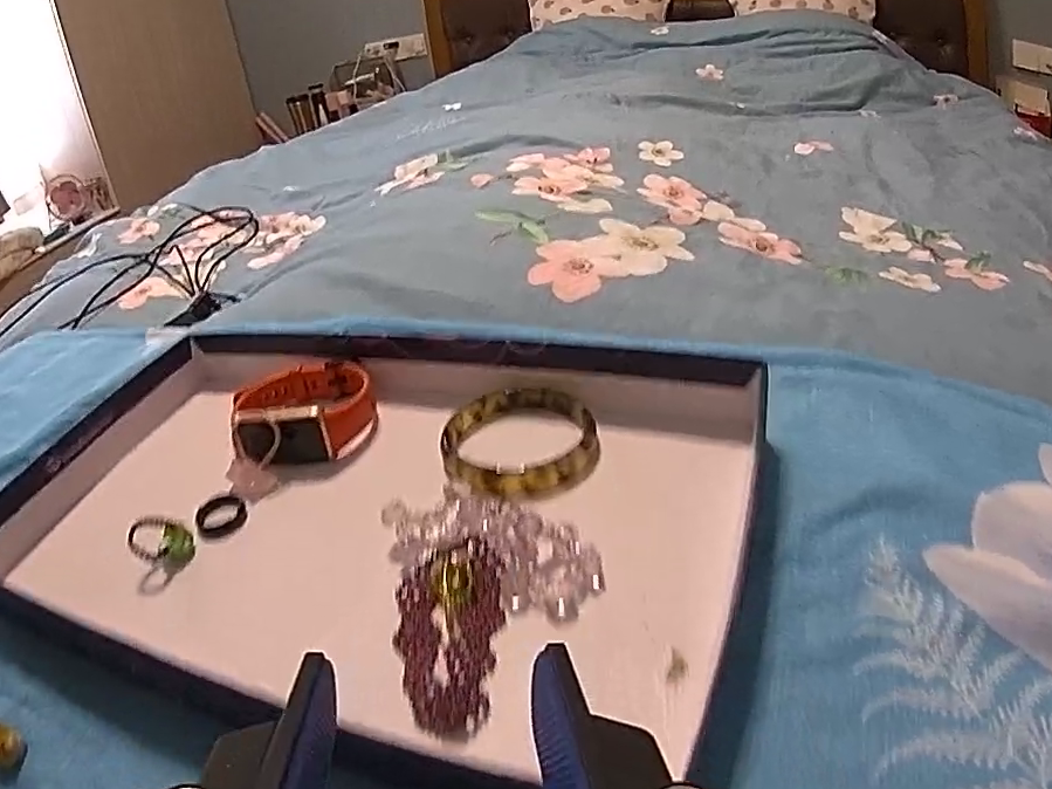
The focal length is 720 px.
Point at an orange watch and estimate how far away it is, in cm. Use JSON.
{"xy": [306, 417], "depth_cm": 29.1}
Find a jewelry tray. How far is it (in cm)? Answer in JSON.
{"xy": [306, 581], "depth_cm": 25.0}
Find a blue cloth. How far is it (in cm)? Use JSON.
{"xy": [865, 701], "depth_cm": 16.8}
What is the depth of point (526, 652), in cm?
20.7
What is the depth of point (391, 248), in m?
0.62
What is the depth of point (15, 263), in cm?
197.7
